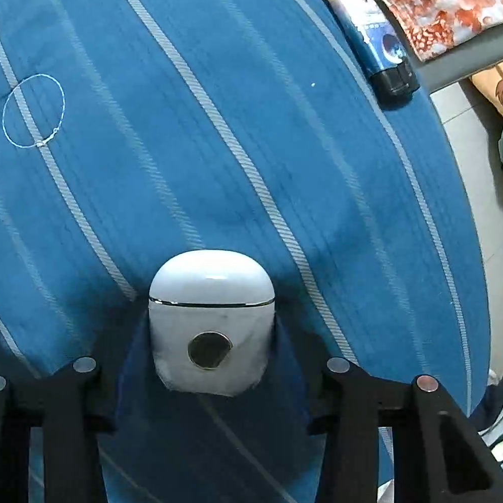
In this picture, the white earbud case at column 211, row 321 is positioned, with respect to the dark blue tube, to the left.
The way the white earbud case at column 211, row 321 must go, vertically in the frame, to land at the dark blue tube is up.
